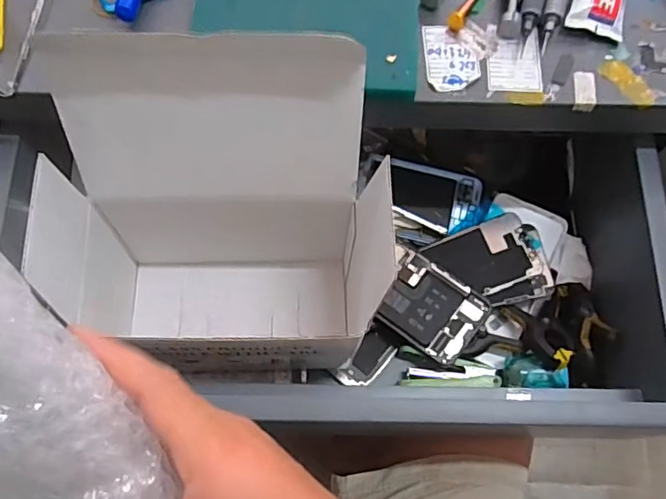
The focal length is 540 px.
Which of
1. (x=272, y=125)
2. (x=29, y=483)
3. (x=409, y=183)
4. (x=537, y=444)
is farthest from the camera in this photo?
(x=537, y=444)

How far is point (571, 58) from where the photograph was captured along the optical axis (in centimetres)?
43.2

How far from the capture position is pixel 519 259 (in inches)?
20.11

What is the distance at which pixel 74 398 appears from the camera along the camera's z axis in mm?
205

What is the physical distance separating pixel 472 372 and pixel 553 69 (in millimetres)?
254

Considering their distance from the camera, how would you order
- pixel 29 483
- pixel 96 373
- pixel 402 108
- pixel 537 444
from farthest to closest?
1. pixel 537 444
2. pixel 402 108
3. pixel 96 373
4. pixel 29 483

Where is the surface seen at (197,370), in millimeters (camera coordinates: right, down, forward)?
(-122, 110, 464)

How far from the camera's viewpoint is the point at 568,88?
1.382 ft

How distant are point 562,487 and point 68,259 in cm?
96.9

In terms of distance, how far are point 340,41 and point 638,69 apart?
0.25 metres

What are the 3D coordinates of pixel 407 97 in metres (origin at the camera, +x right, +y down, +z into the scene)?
(0.053, -0.107, 0.407)

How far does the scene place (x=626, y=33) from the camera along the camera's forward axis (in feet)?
1.46

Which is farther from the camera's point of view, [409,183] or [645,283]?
[409,183]

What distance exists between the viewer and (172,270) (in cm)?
49.2

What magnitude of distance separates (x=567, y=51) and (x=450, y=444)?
0.41 metres

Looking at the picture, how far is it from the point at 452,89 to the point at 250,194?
0.17 m

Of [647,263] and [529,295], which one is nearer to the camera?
[647,263]

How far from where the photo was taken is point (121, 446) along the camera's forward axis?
22.0cm

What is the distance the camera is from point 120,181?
1.234 feet

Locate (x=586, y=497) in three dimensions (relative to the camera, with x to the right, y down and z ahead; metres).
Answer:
(0.469, 0.464, 0.957)

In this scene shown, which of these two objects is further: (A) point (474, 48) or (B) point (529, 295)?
(B) point (529, 295)

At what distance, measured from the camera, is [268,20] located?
424 millimetres

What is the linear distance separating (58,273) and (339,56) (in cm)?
21.9
